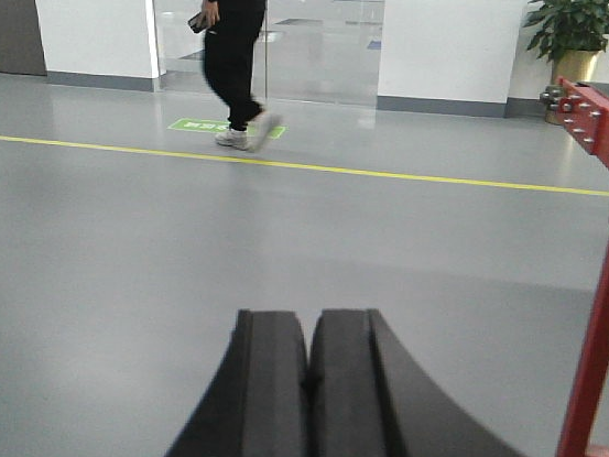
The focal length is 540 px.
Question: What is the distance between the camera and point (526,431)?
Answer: approximately 4.3 ft

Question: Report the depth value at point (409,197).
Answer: approximately 8.5 ft

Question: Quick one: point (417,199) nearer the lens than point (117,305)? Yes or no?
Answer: no

